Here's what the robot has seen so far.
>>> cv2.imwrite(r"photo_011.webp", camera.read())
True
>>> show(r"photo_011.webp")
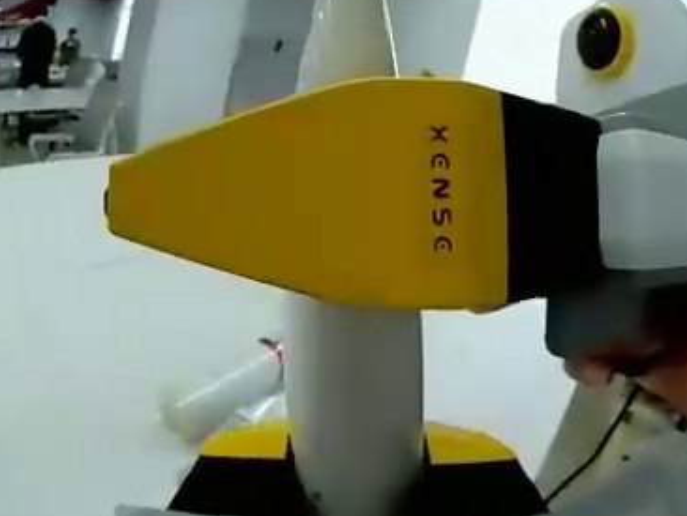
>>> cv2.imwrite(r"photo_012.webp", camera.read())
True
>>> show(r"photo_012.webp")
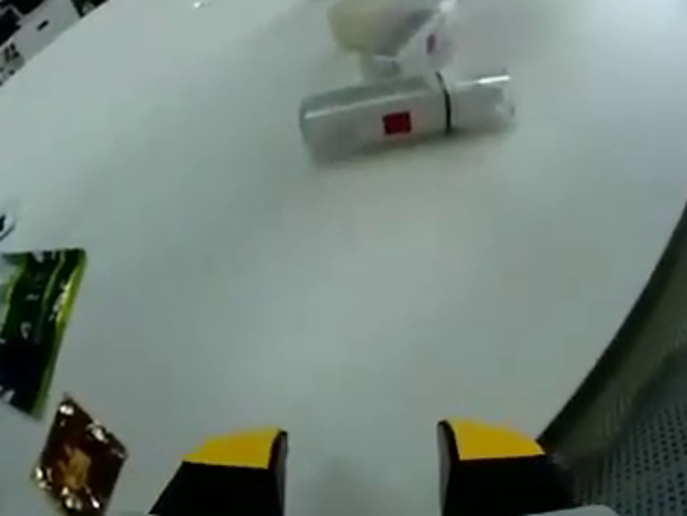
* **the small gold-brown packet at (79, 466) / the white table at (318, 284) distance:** 164 millimeters
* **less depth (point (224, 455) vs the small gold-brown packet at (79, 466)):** point (224, 455)
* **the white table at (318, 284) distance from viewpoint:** 184 millimeters
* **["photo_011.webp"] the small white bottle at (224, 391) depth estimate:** 316 millimeters
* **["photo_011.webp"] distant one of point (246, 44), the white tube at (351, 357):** point (246, 44)
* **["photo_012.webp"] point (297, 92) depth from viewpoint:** 269 millimeters
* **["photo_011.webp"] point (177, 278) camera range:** 513 millimeters
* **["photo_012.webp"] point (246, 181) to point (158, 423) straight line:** 144 millimeters
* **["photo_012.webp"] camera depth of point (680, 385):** 119 millimeters
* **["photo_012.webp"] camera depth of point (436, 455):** 135 millimeters
